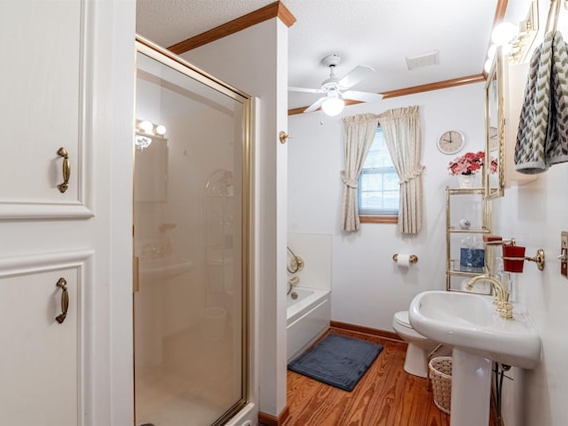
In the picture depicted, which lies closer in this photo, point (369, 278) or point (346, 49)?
point (346, 49)

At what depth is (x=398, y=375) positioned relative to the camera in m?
2.32

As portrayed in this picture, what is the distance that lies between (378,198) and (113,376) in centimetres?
267

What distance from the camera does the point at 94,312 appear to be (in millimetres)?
838

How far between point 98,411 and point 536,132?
1.47m

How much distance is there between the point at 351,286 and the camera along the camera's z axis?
123 inches

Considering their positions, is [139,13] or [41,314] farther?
[139,13]

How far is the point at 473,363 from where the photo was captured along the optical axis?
140 cm

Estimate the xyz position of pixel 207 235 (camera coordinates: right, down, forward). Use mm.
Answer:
(-418, 124, 1608)

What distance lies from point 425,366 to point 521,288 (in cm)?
115

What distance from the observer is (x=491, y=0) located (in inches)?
67.1

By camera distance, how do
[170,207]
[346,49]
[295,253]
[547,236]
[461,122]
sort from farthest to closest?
[295,253] → [461,122] → [346,49] → [170,207] → [547,236]

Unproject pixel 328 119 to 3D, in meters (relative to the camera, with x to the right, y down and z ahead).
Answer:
(0.49, -1.02, 3.26)

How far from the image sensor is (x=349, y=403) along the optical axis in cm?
197

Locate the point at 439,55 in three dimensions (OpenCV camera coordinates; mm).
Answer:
(1174, -1192, 2283)

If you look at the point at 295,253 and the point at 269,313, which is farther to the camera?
the point at 295,253

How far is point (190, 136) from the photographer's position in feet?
4.97

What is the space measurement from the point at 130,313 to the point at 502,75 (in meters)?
1.77

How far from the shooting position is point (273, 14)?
1.74 meters

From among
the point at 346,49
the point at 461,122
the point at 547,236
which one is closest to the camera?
the point at 547,236

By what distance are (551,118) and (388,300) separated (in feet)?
7.94

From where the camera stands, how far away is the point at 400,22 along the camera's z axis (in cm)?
189

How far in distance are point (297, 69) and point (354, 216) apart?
150cm
